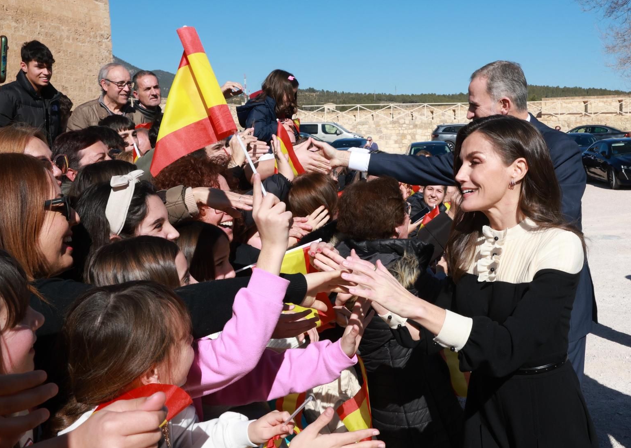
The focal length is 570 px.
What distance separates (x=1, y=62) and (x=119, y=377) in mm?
1166

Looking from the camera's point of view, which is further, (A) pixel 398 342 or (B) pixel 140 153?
(B) pixel 140 153

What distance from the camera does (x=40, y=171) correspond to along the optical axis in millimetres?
2302

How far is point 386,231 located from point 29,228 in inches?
73.3

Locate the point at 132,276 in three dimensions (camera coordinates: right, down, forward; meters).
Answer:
(-0.71, 0.21, 2.23)

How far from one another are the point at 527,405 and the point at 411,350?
2.62 feet

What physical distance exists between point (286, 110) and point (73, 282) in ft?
12.4

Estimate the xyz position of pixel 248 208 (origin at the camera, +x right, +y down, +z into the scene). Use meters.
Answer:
(-0.37, -0.08, 3.17)

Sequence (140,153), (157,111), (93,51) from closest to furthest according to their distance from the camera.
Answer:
(140,153), (157,111), (93,51)

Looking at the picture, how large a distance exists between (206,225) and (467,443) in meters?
1.62

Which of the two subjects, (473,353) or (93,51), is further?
(93,51)

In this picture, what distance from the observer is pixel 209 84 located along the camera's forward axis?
2955 millimetres

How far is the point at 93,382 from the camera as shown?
168cm

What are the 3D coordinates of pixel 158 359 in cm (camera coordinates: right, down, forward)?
(-47, 41, 173)

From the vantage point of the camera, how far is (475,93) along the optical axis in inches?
134

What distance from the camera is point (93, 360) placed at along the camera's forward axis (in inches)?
66.3

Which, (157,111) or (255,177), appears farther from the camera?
(157,111)

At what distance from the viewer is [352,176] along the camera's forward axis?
750 cm

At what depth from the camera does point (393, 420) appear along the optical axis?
295 centimetres

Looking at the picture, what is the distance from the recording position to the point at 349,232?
3.38m

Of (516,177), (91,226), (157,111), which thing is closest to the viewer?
(516,177)

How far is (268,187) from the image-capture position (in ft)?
13.4

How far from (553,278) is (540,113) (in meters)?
39.3
